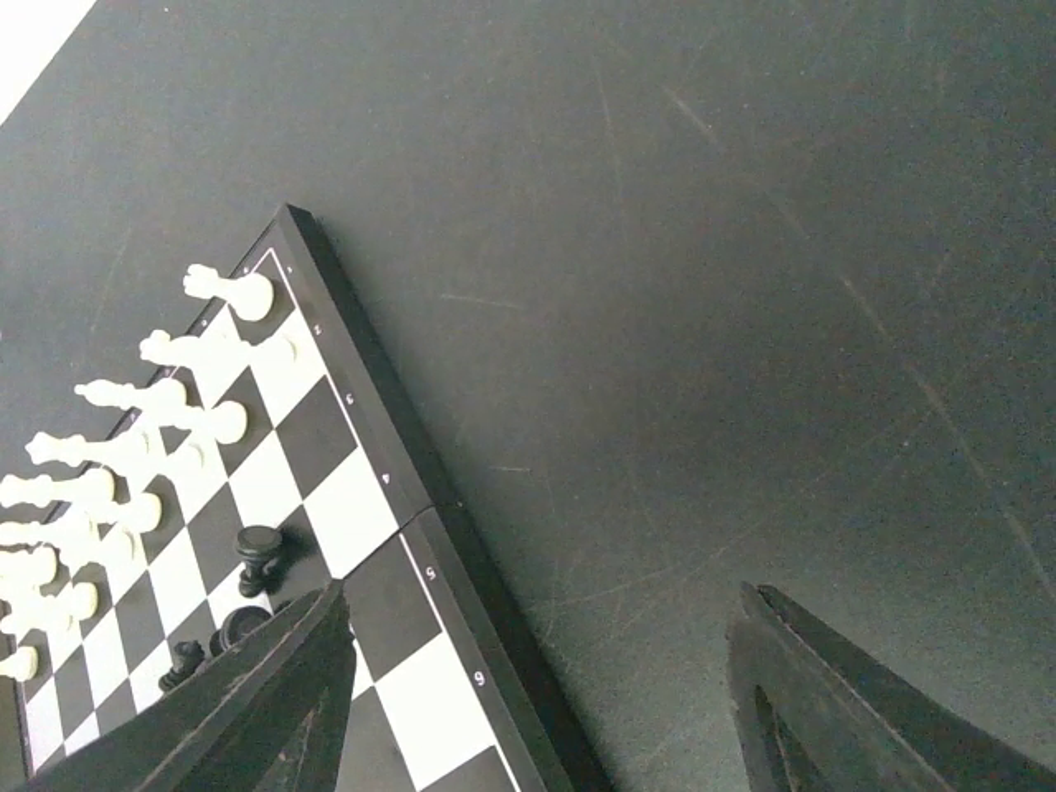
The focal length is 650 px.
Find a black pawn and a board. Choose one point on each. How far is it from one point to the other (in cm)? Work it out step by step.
Black pawn: at (258, 543), depth: about 21.2 cm
Board: at (459, 708), depth: about 17.3 cm
Offset across the image: about 7.9 cm
Depth offset = 21.2 - 17.3 = 3.9 cm
Distance = sqrt(offset across the image^2 + depth offset^2) = sqrt(7.9^2 + 3.9^2) = 8.8 cm
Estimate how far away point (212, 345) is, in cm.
24.8
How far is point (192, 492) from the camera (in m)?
0.254
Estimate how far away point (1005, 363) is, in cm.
13.0
